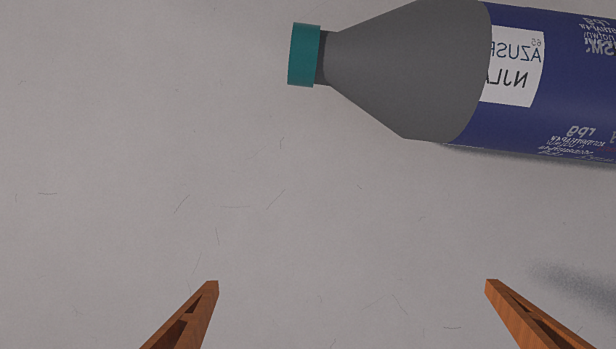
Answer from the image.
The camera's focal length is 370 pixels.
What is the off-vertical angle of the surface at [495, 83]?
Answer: 66°.
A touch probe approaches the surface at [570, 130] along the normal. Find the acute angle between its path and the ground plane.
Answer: 40°.
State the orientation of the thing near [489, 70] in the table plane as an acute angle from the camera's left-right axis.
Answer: 6°.
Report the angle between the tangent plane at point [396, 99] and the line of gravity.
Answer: 35°.
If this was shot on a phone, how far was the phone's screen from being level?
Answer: 5°.
